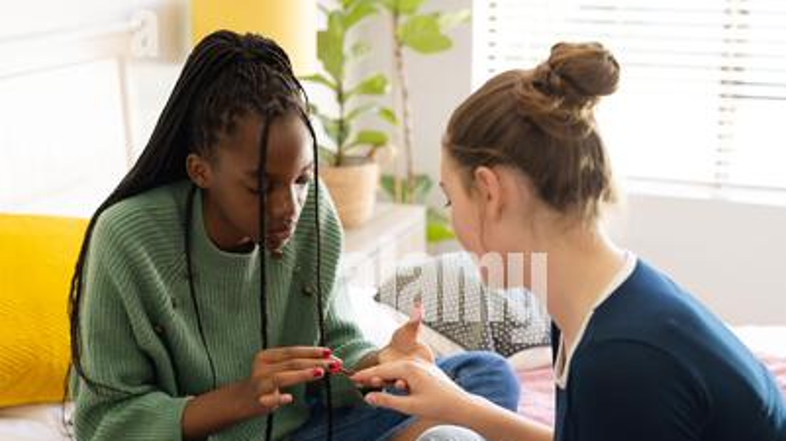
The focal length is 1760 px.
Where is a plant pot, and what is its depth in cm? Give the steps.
Pixel: (353, 191)
Edges: (349, 165), (357, 226)
Size in pixels = √((357 - 349)² + (226 - 165)²) = 62 px
True size ≈ 16.5 cm
Distance = focal length × true size / size in pixels = 1760 × 16.5 / 62 = 468.4 cm
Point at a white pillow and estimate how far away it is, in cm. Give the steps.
Pixel: (438, 342)
Edges: (353, 308), (549, 365)
Size in pixels = √((549 - 353)² + (365 - 308)²) = 204 px
True size ≈ 44.2 cm
Distance = focal length × true size / size in pixels = 1760 × 44.2 / 204 = 381.3 cm
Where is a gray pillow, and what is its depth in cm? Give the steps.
Pixel: (469, 306)
Edges: (391, 277), (549, 338)
Size in pixels = √((549 - 391)² + (338 - 277)²) = 169 px
True size ≈ 37.4 cm
Distance = focal length × true size / size in pixels = 1760 × 37.4 / 169 = 389.5 cm
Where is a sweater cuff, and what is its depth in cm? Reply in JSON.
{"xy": [179, 436], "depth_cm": 307.8}
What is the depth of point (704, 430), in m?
2.580
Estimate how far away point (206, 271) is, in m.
3.220
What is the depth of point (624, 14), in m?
5.169
